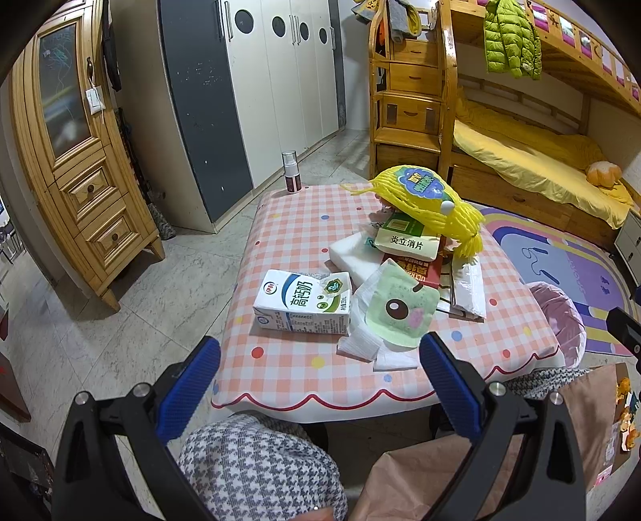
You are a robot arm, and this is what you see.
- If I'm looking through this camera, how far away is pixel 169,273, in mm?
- 1025 mm
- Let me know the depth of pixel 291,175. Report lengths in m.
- 0.511 m
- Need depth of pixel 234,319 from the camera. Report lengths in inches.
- 12.4 in
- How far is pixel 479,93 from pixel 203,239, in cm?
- 282.0 cm
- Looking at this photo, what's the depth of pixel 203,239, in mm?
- 1190 mm
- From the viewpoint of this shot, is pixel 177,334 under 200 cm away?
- yes
